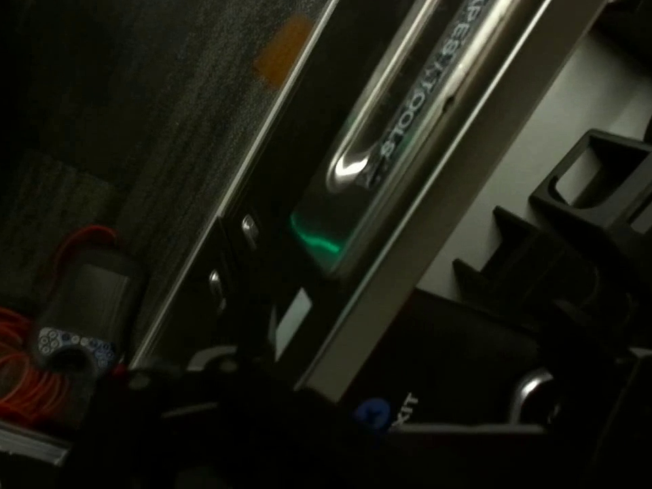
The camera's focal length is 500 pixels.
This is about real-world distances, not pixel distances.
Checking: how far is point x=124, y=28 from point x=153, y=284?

52.0 centimetres

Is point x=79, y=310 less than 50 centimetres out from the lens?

no

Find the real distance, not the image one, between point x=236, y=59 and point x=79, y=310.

59.2 centimetres

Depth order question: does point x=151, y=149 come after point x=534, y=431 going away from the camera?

yes

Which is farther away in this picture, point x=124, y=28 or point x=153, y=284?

point x=153, y=284

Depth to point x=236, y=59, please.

96.1 centimetres

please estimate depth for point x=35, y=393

103.8 centimetres

